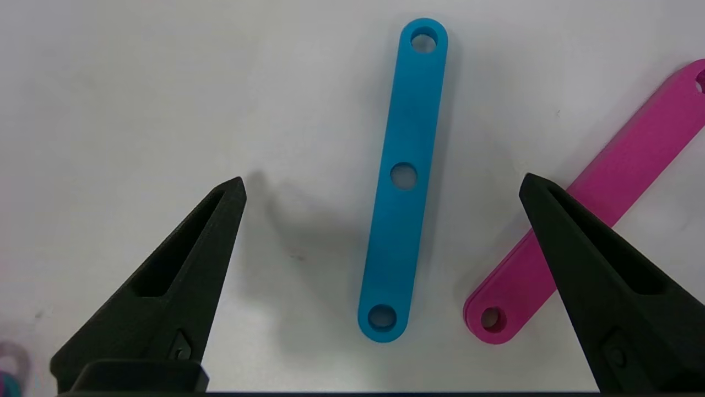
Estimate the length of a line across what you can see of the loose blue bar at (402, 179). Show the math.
Actual size: about 1.8 cm
Edge pixels: (378, 176), (428, 184)
Size in pixels = sqrt((428 - 378)^2 + (184 - 176)^2) = 51 px
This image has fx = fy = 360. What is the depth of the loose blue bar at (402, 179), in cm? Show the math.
Distance from the camera = focal length * actual size / size in pixels = 360 * 1.8 / 51 = 12.7 cm
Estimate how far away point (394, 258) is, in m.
0.126
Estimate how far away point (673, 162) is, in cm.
13.3
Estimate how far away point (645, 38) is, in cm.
13.7
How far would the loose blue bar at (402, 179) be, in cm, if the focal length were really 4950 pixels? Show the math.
Distance from the camera = focal length * actual size / size in pixels = 4950 * 1.8 / 51 = 174.7 cm
